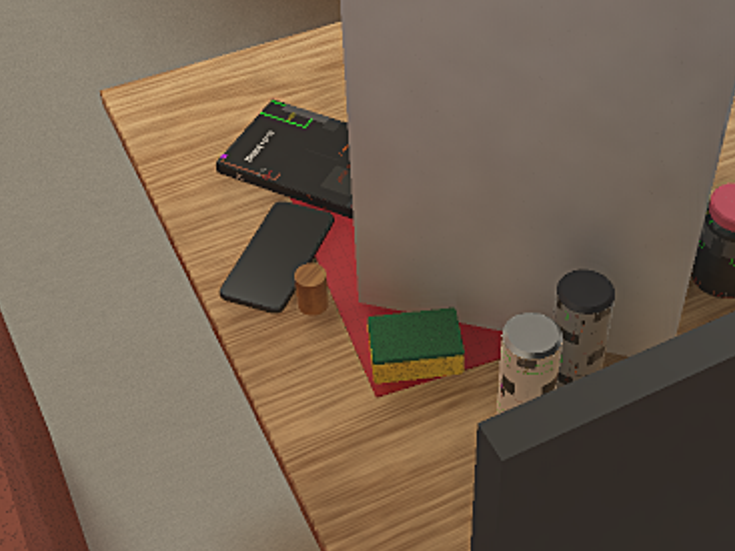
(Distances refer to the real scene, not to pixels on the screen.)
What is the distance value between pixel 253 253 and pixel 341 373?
0.183 m

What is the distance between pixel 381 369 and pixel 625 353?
24.6 centimetres

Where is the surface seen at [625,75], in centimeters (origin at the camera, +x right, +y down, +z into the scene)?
(20.5, -15.9, 89.3)

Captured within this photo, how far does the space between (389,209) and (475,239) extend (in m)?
0.086

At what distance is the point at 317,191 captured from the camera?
129.2 cm

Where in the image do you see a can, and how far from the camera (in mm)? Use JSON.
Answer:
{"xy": [527, 359], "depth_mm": 983}

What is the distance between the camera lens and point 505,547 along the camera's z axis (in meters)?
0.508

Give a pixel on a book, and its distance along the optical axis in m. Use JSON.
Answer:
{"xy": [295, 157], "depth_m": 1.331}

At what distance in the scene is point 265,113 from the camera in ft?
4.549

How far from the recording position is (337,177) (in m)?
1.306

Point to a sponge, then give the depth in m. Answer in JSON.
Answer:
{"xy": [415, 345], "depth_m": 1.113}

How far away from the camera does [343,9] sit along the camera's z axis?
928 millimetres

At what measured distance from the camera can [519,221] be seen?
104.6cm

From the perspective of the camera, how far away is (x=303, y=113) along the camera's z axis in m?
1.384

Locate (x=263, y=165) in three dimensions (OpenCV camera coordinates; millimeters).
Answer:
(-119, -127, 1324)

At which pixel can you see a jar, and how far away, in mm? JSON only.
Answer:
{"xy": [731, 241], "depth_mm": 1119}

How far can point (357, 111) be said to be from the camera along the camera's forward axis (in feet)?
3.299

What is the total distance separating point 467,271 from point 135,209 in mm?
1229
